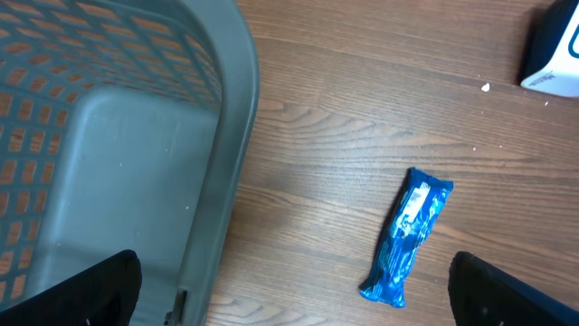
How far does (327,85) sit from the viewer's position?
1.367ft

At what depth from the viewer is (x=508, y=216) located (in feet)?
1.356

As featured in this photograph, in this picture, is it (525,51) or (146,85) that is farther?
(525,51)

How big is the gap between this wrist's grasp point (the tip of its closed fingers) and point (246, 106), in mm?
73

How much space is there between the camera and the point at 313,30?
41.8 centimetres

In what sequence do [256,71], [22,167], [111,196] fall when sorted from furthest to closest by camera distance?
[111,196] > [22,167] > [256,71]

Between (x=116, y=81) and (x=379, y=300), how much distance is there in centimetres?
45.5

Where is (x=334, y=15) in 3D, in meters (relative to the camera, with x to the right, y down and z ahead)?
(0.062, -0.211, 0.418)

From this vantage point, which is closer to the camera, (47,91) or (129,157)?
(47,91)

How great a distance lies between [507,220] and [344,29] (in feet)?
1.173

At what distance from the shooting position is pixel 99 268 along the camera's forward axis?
78 mm

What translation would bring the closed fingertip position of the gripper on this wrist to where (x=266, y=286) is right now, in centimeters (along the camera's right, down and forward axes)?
(-3.4, 13.9, 31.9)

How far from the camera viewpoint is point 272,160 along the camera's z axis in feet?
1.364

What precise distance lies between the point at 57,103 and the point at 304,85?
0.316m

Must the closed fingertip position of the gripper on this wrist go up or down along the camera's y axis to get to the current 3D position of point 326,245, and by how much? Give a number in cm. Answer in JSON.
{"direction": "down", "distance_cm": 8.2}

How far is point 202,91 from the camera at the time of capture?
1.069 feet

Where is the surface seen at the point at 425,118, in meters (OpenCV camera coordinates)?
(0.191, -0.065, 0.415)

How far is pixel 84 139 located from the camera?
1.352 ft

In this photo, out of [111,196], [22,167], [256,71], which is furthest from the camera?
[111,196]

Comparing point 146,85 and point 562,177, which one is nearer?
point 146,85

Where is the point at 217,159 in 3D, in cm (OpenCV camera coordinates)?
(-3.3, -0.2, 13.1)

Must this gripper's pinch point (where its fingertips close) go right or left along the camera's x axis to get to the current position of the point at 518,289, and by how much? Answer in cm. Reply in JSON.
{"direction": "right", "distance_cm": 5.4}

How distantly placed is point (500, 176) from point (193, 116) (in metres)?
0.443

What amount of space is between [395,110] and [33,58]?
422mm

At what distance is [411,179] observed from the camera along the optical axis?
398 mm

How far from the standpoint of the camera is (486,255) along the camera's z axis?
413 mm

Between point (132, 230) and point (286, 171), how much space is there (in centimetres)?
23.2
